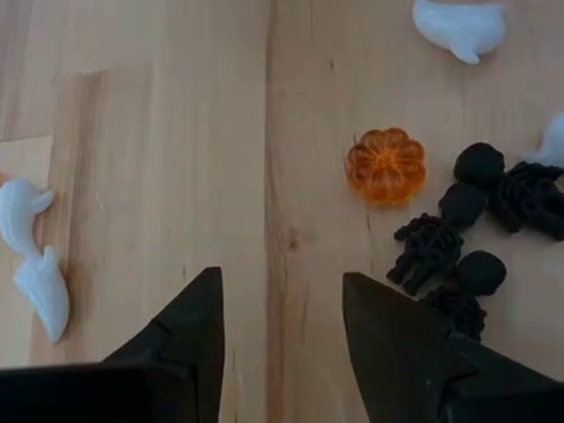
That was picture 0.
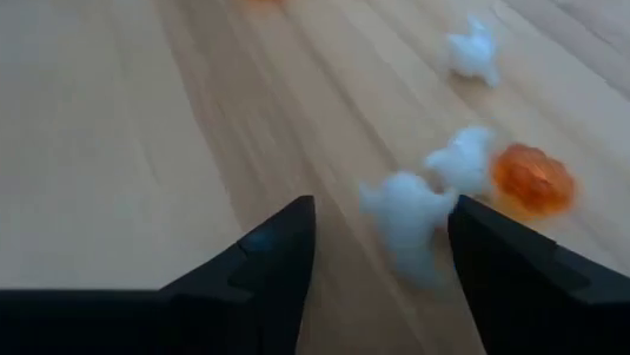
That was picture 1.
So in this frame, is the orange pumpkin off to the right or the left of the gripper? Right
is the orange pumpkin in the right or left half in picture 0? Right
